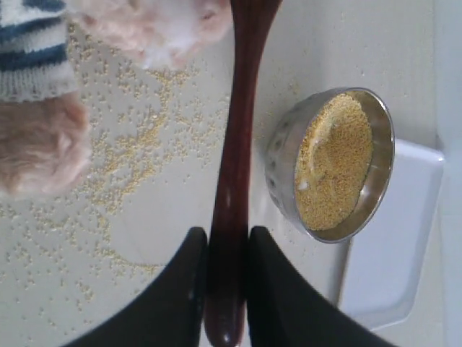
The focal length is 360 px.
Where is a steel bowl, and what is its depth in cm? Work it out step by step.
Pixel: (286, 140)
Edge pixels: (296, 228), (366, 89)
Apparent size = √((366 − 296)² + (228 − 89)²) = 156 px
True size ≈ 13.3 cm
Distance = focal length × true size / apparent size = 360 × 13.3 / 156 = 30.7 cm
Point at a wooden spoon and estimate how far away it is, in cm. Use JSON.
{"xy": [254, 14], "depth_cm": 12.3}
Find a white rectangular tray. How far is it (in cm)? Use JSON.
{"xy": [385, 253], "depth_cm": 49.6}
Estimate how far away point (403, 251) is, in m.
0.523
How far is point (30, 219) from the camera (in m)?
0.231
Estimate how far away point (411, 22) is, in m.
0.445
